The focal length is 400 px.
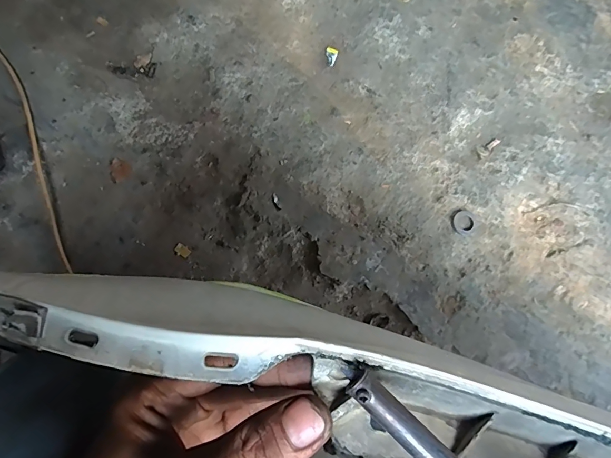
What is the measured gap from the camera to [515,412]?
0.619 feet

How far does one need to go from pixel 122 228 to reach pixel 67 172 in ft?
0.511

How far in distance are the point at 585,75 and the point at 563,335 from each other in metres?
0.565

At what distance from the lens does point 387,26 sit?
873 millimetres

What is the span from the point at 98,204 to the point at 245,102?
13.07 inches

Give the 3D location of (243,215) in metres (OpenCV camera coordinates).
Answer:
(-0.110, -0.024, 0.682)

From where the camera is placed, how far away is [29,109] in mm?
663

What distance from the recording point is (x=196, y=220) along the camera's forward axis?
68.1cm

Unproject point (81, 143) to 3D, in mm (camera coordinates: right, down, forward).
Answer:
(-415, -157, 693)

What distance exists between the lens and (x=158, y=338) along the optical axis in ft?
0.467

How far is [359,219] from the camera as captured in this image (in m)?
0.718

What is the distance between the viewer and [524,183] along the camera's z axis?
0.786m

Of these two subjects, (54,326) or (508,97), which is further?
(508,97)

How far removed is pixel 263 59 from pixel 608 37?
74.8 cm

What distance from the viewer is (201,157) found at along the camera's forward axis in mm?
712

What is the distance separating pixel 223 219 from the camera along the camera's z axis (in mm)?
683

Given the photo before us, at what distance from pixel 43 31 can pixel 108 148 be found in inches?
11.89

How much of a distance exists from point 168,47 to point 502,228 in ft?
2.391

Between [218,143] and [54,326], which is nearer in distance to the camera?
[54,326]

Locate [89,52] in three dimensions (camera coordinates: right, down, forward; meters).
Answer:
(-0.438, -0.357, 0.760)

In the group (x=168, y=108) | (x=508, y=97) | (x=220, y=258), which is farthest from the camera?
(x=508, y=97)

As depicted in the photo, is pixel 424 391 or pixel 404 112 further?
pixel 404 112

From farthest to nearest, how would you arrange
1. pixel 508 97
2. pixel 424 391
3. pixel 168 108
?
pixel 508 97, pixel 168 108, pixel 424 391
